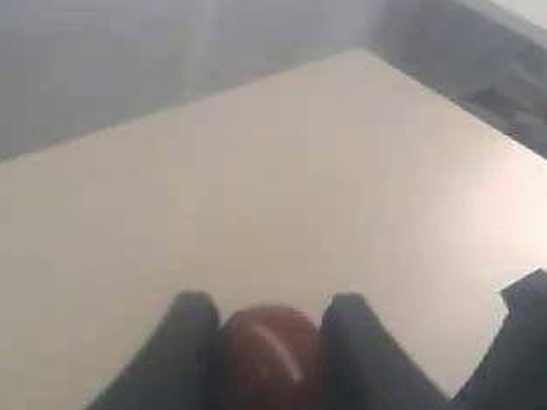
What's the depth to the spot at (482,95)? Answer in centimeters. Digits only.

156.6

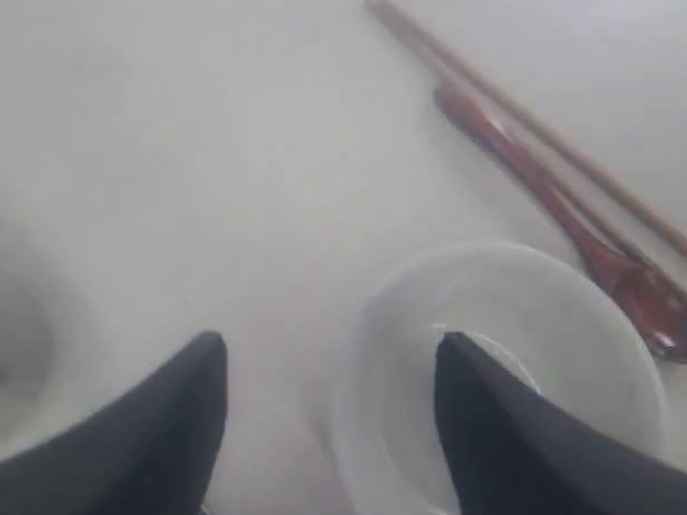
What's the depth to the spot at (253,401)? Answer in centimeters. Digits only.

24.0

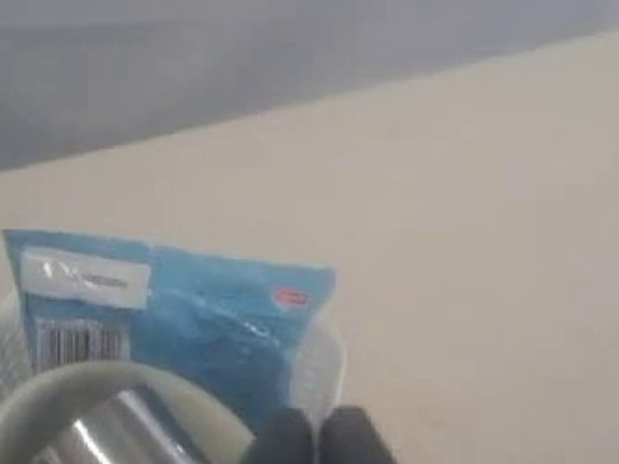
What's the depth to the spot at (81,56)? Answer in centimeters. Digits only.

87.8

